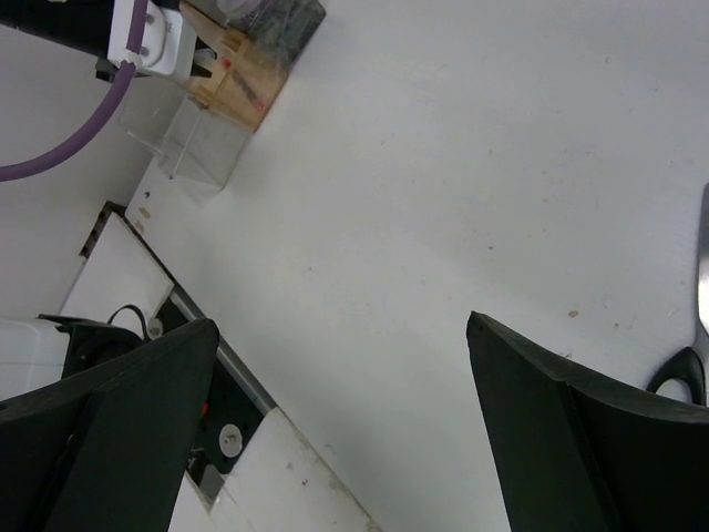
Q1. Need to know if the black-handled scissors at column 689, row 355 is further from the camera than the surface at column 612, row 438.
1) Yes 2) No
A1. 1)

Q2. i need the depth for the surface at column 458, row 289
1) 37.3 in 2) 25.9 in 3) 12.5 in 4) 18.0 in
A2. 3)

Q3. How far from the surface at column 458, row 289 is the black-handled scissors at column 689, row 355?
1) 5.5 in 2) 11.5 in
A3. 1)

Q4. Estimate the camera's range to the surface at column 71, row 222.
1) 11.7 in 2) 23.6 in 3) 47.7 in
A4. 2)

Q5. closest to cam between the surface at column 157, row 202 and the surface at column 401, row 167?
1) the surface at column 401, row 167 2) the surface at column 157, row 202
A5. 1)

